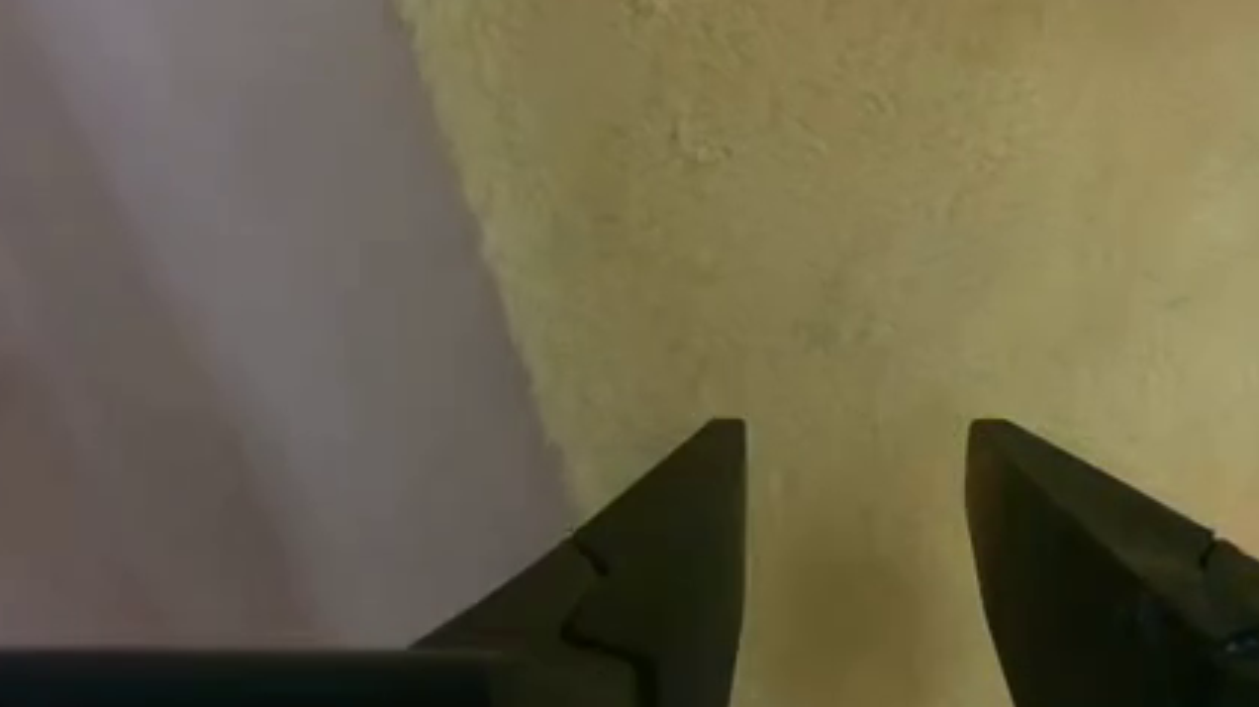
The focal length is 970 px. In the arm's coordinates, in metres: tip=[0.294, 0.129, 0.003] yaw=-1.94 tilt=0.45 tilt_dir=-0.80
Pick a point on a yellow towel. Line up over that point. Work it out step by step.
Yellow towel: at (963, 129)
Going straight down, the gripper lands at: (822, 435)
Offset right in the image ~ 0.021 m
Offset up in the image ~ 0.041 m
Image right, in the arm's axes = (cos(yaw), sin(yaw)) = (cos(-1.94), sin(-1.94)) = (-0.361, -0.933)
Image up, in the arm's axes = (-sin(yaw), cos(yaw)) = (0.933, -0.361)
Move = offset right * image right + offset up * image up = 0.021 * (-0.361, -0.933) + 0.041 * (0.933, -0.361) = (0.031, -0.034) m
New position = tip + move = (0.294, 0.129) + (0.031, -0.034) = (0.325, 0.095) m
Length of the move = sqrt(0.031**2 + (-0.034)**2) = 0.046 m
Lined up already (within 0.02 m)? 0.046 >= 0.02, so no
